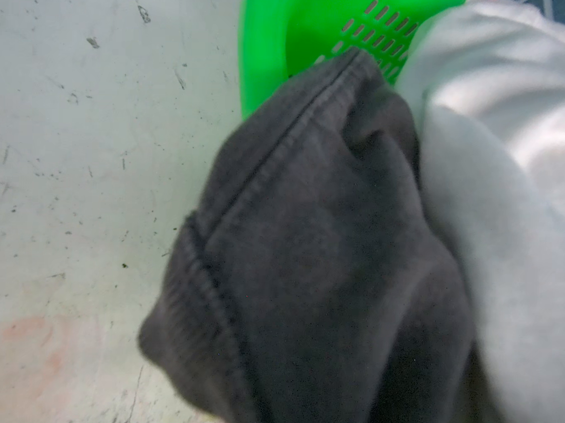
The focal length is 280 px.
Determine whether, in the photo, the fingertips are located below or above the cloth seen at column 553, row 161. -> below
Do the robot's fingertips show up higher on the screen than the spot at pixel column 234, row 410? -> yes
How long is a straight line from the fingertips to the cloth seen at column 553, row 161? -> 9 centimetres
